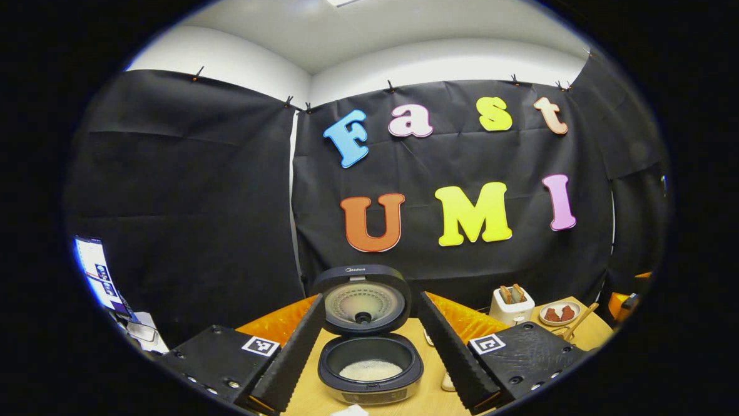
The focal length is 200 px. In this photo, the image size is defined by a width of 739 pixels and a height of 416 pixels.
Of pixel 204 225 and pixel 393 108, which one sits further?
pixel 393 108

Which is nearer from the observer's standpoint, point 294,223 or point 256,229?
point 256,229

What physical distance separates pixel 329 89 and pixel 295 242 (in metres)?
1.428

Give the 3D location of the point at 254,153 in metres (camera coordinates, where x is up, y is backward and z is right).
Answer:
(0.318, -0.888, -0.600)

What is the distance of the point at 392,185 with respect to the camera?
934 mm

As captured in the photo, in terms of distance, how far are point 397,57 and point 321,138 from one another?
1015 mm

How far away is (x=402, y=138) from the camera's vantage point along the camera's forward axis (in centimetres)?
94.3

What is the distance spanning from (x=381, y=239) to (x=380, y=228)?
6.0 cm

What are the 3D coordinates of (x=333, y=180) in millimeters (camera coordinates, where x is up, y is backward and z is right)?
(170, -1059, -193)

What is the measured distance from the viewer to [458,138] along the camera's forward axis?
2.747ft

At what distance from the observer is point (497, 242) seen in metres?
0.701

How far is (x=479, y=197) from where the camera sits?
767mm

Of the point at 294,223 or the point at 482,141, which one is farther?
the point at 294,223

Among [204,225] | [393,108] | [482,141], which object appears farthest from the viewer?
[393,108]

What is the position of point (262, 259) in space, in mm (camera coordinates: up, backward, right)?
(-287, -852, -526)

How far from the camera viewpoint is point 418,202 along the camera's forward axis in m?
0.877

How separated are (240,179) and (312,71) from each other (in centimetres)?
169.4

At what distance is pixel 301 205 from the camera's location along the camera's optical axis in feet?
3.594

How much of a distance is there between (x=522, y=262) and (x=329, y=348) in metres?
0.802

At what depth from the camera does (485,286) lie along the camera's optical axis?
0.681 metres

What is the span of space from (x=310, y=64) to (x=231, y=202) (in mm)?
1820

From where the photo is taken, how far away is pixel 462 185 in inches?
31.70

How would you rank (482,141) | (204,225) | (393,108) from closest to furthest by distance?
(204,225)
(482,141)
(393,108)
